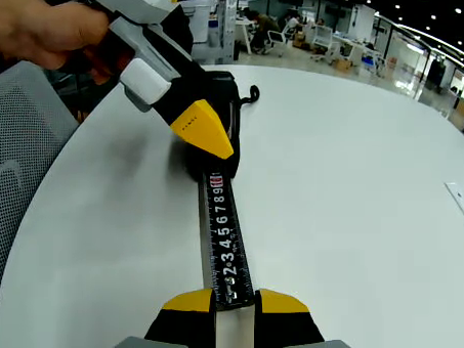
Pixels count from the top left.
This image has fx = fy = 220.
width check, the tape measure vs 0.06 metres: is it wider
no
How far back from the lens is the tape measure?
around 0.120 metres
